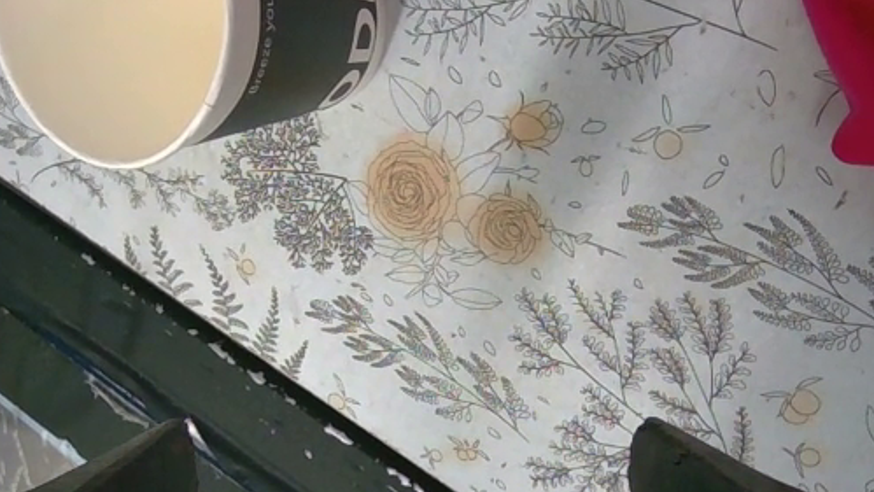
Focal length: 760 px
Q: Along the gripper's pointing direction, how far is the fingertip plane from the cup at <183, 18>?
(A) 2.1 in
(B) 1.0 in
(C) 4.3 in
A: (C)
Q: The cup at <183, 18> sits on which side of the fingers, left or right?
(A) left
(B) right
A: (A)
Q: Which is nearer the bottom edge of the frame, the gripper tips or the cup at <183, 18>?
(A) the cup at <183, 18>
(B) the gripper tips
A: (B)
